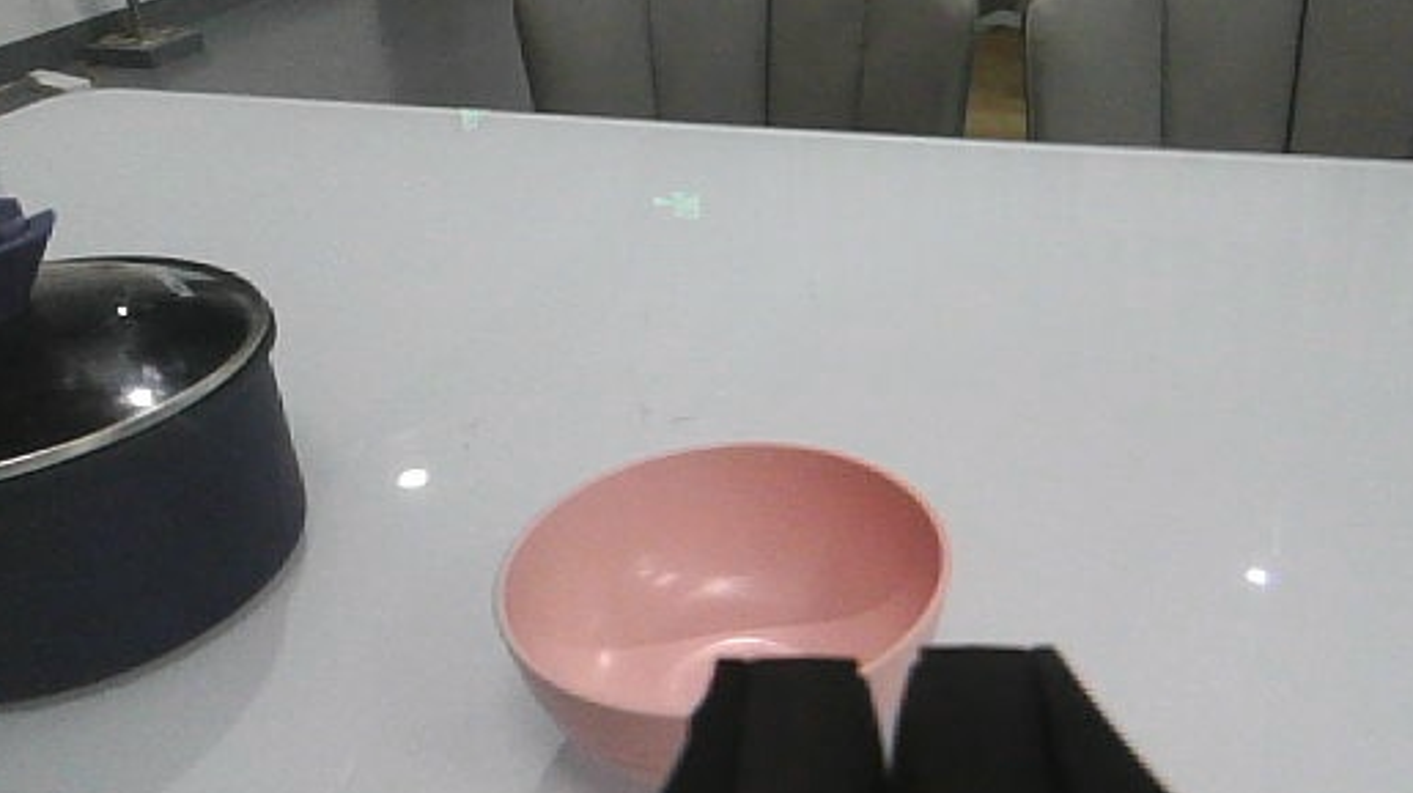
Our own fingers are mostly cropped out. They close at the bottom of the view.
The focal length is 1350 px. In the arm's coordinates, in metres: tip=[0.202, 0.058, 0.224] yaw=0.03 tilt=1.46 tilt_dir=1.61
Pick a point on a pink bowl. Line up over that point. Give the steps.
Pink bowl: at (690, 561)
Where the gripper would land: (890, 756)
Gap right in the picture ≈ -0.074 m
Gap up in the picture ≈ 0.286 m
Picture right, in the arm's axes = (cos(yaw), sin(yaw)) = (cos(0.03), sin(0.03)) = (1.000, 0.030)
Picture up, in the arm's axes = (-sin(yaw), cos(yaw)) = (-0.030, 1.000)
Move = gap right × picture right + gap up × picture up = -0.074 × (1.000, 0.030) + 0.286 × (-0.030, 1.000) = (-0.083, 0.284) m
Goal = tip + move = (0.202, 0.058) + (-0.083, 0.284) = (0.119, 0.342) m
Distance to move = √((-0.083)² + 0.284²) = 0.296 m
Lined up before the move (within 0.02 m)? 0.296 ≥ 0.02, so no
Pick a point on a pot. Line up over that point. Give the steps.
Pot: at (141, 459)
Where the gripper would land: (890, 756)
Gap right in the picture ≈ -0.241 m
Gap up in the picture ≈ 0.282 m
Picture right, in the arm's axes = (cos(yaw), sin(yaw)) = (cos(0.03), sin(0.03)) = (1.000, 0.030)
Picture up, in the arm's axes = (-sin(yaw), cos(yaw)) = (-0.030, 1.000)
Move = gap right × picture right + gap up × picture up = -0.241 × (1.000, 0.030) + 0.282 × (-0.030, 1.000) = (-0.249, 0.275) m
Goal = tip + move = (0.202, 0.058) + (-0.249, 0.275) = (-0.047, 0.333) m
Distance to move = √((-0.249)² + 0.275²) = 0.371 m
Lined up before the move (within 0.02 m)? 0.371 ≥ 0.02, so no
